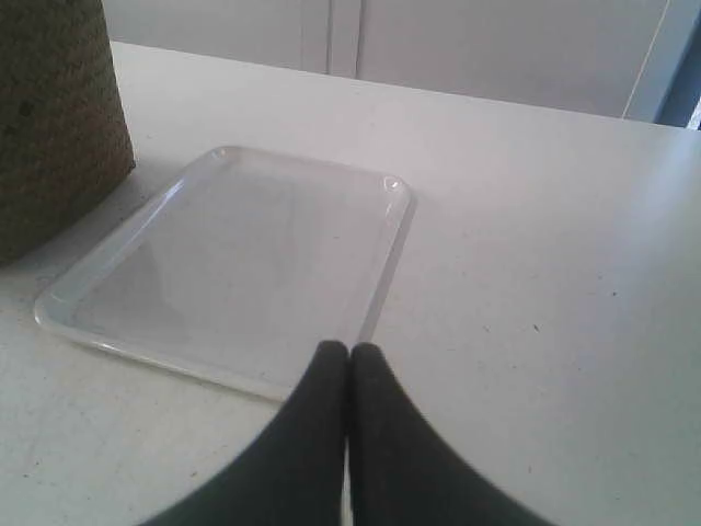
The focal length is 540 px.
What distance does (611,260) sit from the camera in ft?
1.413

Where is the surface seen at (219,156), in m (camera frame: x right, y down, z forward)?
(-0.127, -0.082, 0.530)

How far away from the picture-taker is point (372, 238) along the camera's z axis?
1.424 feet

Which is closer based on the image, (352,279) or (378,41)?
(352,279)

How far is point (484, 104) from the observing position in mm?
681

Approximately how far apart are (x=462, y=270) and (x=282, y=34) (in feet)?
2.390

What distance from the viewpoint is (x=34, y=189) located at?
0.374 m

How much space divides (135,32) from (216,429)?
944mm

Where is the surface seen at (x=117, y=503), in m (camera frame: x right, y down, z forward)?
(-0.107, 0.122, 0.253)

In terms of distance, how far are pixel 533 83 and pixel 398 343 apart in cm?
86.9

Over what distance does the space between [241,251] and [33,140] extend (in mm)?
155

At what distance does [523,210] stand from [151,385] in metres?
0.337

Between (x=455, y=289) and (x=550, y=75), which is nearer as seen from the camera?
(x=455, y=289)

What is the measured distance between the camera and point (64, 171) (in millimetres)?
393

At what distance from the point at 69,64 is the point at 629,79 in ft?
3.277

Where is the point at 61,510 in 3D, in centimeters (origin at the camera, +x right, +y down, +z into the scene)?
(-13.1, 12.3, 24.9)

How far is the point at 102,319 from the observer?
34.4 cm

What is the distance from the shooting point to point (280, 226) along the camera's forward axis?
44.0cm

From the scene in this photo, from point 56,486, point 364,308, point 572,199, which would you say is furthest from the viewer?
point 572,199

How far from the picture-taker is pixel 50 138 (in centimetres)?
37.1

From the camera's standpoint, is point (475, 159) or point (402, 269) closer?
point (402, 269)

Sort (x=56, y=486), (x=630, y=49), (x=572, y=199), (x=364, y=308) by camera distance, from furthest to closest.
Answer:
1. (x=630, y=49)
2. (x=572, y=199)
3. (x=364, y=308)
4. (x=56, y=486)

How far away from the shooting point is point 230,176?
0.499 meters
